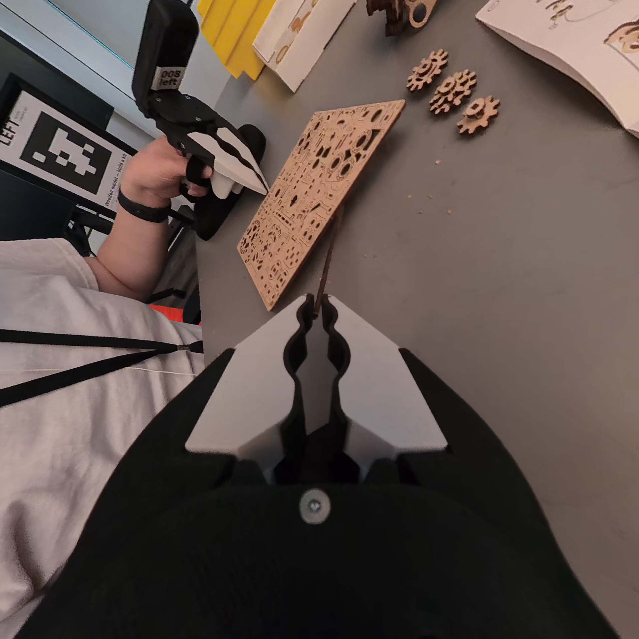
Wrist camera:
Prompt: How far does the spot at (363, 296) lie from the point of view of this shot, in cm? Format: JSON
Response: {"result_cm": 19.1}

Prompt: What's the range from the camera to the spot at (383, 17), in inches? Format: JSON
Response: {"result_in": 10.5}

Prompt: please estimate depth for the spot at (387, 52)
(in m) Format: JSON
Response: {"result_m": 0.248}

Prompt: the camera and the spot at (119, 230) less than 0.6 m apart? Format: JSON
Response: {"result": true}

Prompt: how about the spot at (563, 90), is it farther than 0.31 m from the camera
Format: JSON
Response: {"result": false}

